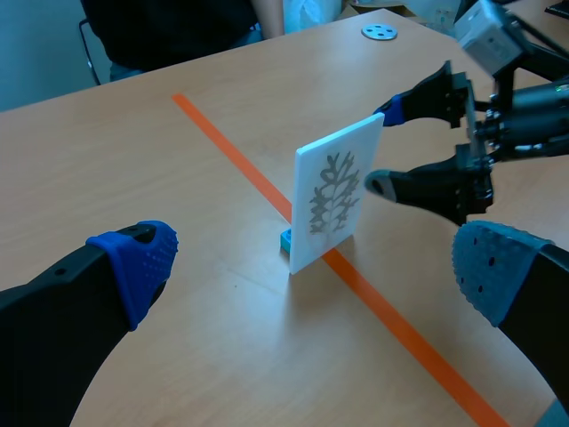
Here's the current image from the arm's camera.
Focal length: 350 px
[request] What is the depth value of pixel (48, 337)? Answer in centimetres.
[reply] approx. 6.9 cm
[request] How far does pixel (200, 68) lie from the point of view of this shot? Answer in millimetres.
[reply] approx. 607 mm
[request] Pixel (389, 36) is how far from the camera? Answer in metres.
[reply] approx. 0.720 m
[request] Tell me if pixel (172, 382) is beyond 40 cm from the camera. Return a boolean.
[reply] false
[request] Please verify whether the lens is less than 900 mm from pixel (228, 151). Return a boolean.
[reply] true
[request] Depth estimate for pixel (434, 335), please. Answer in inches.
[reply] approx. 12.5 in
